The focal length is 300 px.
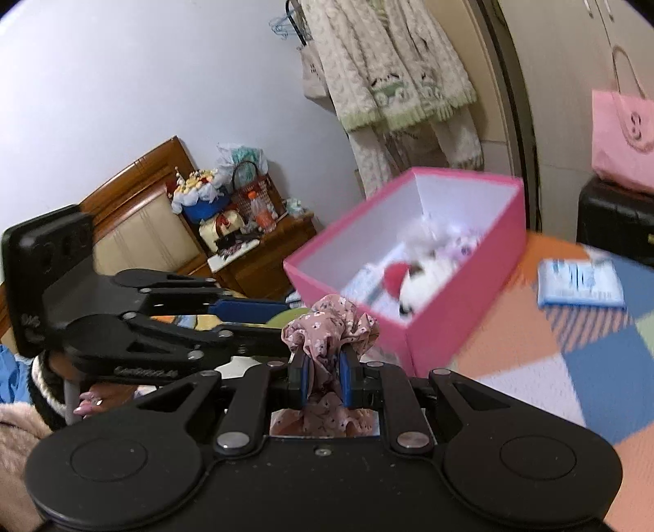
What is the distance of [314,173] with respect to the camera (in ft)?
5.020

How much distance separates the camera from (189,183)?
1114 mm

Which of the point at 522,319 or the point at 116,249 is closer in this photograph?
the point at 522,319

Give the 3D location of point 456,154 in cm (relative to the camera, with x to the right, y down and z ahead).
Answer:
(57.0, -54.8, 111.8)

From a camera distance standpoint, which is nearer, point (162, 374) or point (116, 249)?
point (162, 374)

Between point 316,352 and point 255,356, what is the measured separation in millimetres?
46

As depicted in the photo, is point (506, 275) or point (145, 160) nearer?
point (506, 275)

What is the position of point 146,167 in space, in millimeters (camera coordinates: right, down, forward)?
(-782, -518, 1127)

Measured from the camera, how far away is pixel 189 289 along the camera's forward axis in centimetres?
20.3

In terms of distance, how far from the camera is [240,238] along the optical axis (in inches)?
47.20

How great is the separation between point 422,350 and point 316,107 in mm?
1485

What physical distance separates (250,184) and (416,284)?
1.156 m

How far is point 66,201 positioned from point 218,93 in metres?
0.883

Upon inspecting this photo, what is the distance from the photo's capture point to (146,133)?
108.5cm

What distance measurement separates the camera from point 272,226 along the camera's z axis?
119.5 cm

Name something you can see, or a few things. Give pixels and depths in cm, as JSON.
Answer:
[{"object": "floral scrunchie", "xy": [331, 327], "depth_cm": 13.9}, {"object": "desk", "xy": [531, 356], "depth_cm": 26.4}]

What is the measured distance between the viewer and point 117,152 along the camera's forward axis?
3.462 ft

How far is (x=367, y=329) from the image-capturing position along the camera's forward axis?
0.151 metres
